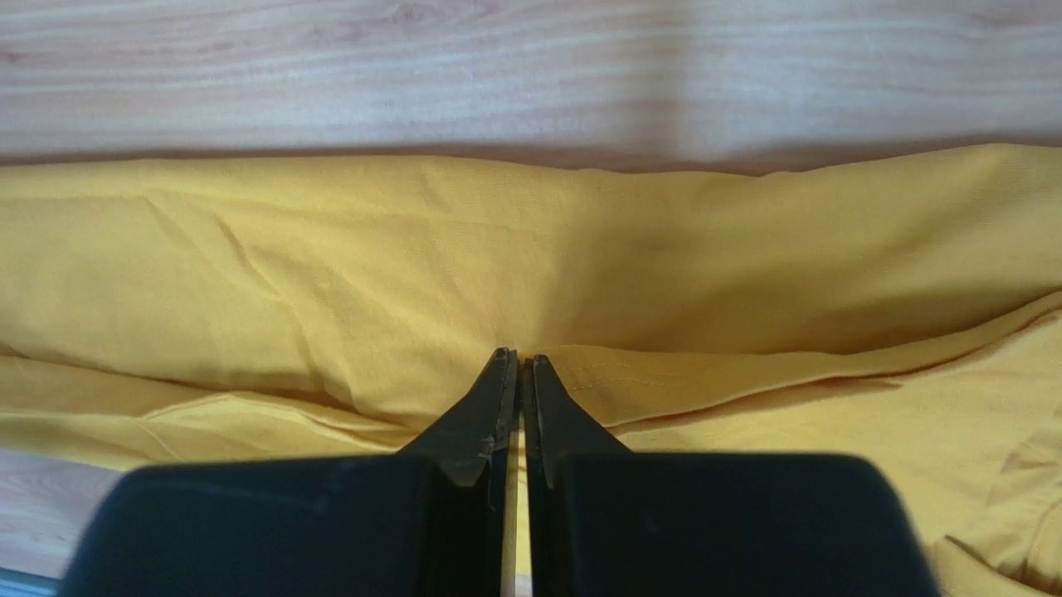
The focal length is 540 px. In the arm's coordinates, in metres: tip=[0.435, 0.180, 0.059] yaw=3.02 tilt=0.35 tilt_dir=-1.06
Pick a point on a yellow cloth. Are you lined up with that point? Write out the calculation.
Yellow cloth: at (499, 249)
Spot straight below the gripper: (550, 276)
Offset right in the picture ≈ -0.018 m
Offset up in the picture ≈ 0.009 m
Picture right, in the arm's axes = (cos(yaw), sin(yaw)) = (cos(3.02), sin(3.02)) = (-0.993, 0.121)
Picture up, in the arm's axes = (-sin(yaw), cos(yaw)) = (-0.121, -0.993)
Move = offset right × picture right + offset up × picture up = -0.018 × (-0.993, 0.121) + 0.009 × (-0.121, -0.993) = (0.017, -0.011) m
Goal = tip + move = (0.435, 0.180) + (0.017, -0.011) = (0.452, 0.169) m
Length of the move = √(0.017² + (-0.011)²) = 0.02025 m
Lined up (within 0.02 m)? 0.02025 ≥ 0.02, so no
